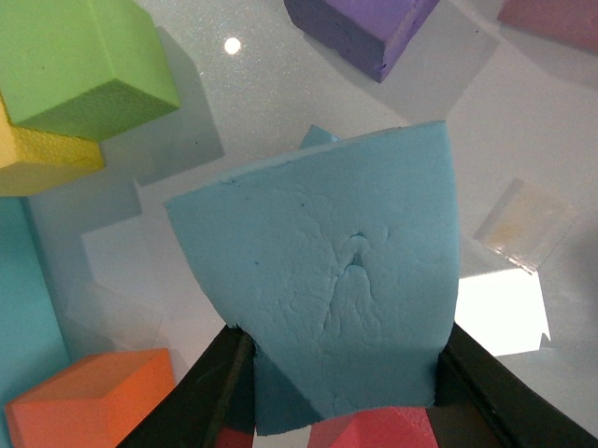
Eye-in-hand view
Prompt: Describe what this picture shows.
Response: A dark gripper holds a light blue foam-like block above a pale surface with several other colourful blocks scattered around.

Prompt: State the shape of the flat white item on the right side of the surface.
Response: Roughly rectangular

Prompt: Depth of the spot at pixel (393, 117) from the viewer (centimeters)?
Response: 21.0

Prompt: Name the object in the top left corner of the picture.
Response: A green block

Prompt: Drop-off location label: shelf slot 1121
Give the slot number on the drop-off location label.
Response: 1121

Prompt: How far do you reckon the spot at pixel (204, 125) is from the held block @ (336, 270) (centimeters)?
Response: 17.8

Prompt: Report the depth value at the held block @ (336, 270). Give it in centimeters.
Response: 8.1

